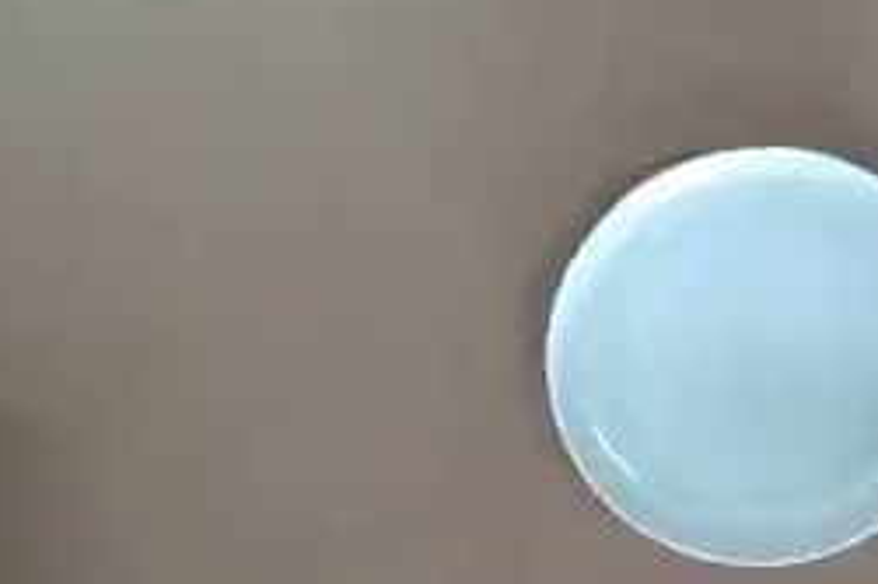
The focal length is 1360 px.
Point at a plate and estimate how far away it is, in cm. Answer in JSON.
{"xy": [764, 323], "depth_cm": 59.9}
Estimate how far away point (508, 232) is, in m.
0.597
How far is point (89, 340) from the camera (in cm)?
60.9
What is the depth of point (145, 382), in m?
0.613
